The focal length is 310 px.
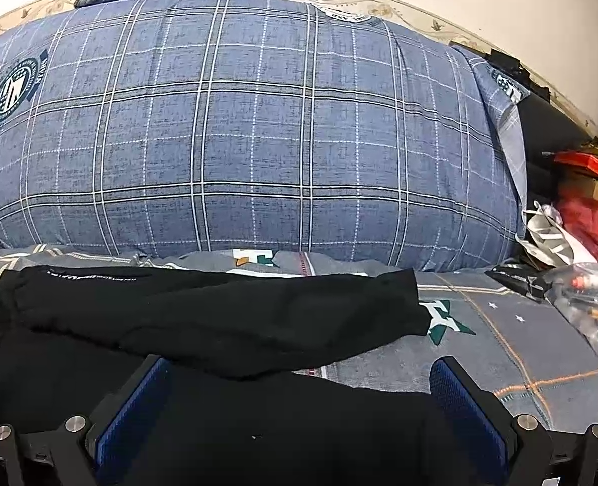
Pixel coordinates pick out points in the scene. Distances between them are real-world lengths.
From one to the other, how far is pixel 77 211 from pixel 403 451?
0.503m

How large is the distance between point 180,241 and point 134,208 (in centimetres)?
8.7

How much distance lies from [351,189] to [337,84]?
0.570 ft

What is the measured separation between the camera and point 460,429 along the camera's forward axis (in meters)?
0.077

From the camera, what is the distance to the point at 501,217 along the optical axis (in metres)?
0.527

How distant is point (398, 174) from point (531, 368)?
1.128 feet

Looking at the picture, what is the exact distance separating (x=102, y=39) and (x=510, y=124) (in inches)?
30.59

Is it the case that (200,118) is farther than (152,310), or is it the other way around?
(200,118)

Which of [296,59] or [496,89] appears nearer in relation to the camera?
[296,59]

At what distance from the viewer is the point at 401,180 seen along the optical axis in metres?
0.469

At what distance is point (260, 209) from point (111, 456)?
0.399 metres

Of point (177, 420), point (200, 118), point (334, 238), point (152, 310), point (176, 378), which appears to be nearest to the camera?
point (177, 420)

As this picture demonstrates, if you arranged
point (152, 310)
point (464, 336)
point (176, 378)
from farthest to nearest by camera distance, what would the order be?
1. point (464, 336)
2. point (152, 310)
3. point (176, 378)

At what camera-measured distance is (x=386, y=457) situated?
6.40 inches

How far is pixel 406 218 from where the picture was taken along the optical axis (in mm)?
478

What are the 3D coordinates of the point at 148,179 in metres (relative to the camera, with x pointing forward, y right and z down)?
(0.399, -0.215, -0.095)

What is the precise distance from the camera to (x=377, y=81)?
1.481ft

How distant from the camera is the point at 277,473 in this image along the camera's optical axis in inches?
5.95

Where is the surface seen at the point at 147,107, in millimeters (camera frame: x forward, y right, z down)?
(386, -222, -205)

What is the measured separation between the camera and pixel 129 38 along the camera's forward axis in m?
0.364

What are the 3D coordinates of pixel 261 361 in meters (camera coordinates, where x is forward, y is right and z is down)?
(0.229, -0.030, 0.093)

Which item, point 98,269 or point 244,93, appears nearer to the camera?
point 98,269

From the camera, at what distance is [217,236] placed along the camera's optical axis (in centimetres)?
44.6
